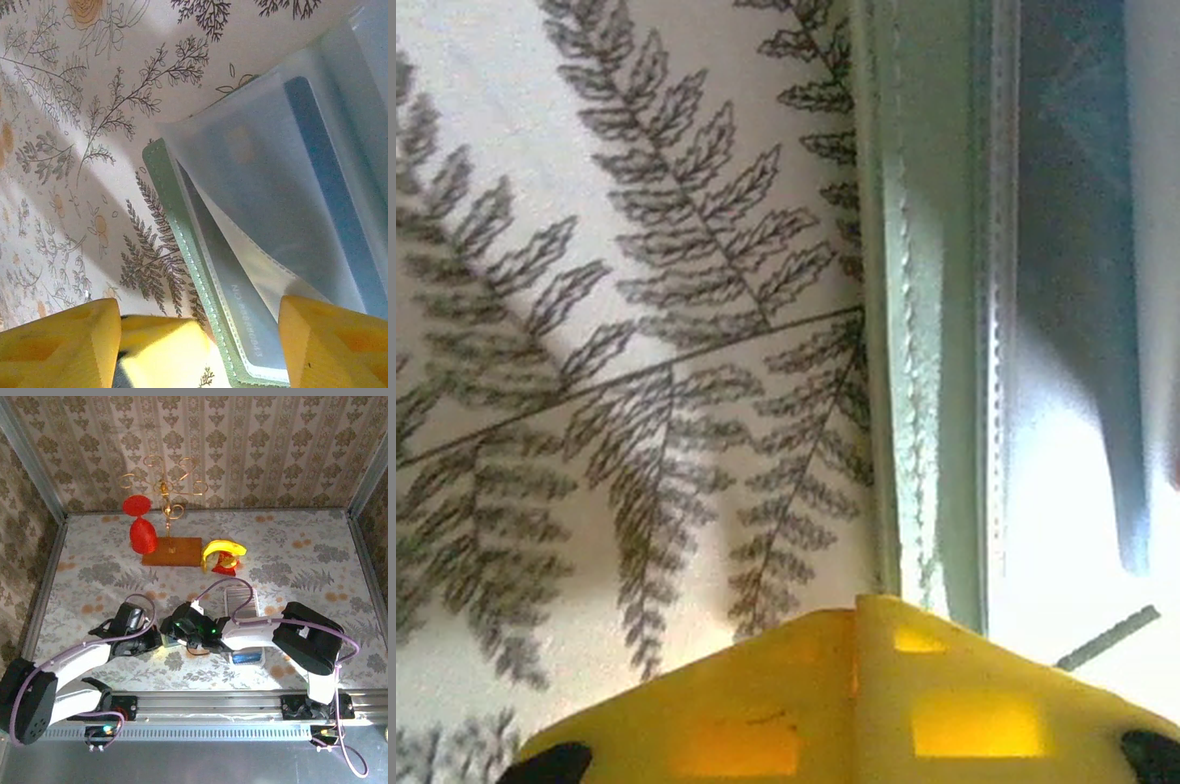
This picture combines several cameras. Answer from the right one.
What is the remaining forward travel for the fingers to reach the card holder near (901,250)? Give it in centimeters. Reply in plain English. Only counting the approach direction, the card holder near (901,250) is forward of the fingertip plane by 1.8 centimeters.
